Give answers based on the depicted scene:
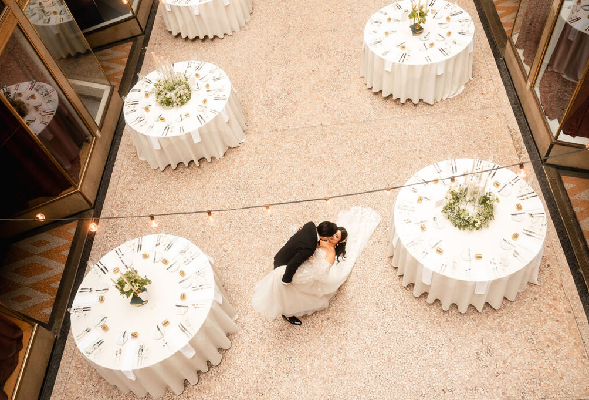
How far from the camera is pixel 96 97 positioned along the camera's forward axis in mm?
6707

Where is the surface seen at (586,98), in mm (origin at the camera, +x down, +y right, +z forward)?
(-1066, 3072, 4953)

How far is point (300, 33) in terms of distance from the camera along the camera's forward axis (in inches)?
305

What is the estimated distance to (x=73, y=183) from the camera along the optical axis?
587cm

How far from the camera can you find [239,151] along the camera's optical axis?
635cm

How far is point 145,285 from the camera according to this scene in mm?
4434

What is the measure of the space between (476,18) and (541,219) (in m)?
4.40

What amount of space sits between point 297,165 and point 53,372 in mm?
3565

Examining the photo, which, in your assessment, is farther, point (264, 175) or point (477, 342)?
point (264, 175)

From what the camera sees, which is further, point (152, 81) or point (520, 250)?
point (152, 81)

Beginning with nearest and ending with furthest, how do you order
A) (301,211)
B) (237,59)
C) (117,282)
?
(117,282), (301,211), (237,59)

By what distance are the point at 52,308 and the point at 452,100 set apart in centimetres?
561

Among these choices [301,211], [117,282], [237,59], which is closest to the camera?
[117,282]

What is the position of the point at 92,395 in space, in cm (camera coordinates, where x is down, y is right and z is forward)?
(191, -198, 462)

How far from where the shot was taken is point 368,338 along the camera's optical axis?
4605mm

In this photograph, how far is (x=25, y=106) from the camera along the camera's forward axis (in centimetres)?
534

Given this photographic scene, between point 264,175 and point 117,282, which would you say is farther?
point 264,175

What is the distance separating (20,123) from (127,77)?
8.97 ft

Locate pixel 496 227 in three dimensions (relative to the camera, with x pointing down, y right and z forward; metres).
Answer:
(0.25, 1.88, 4.40)

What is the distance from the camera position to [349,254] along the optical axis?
5.13m

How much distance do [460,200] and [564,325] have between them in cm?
151

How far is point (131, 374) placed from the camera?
411 cm

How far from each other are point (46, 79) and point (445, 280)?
199 inches
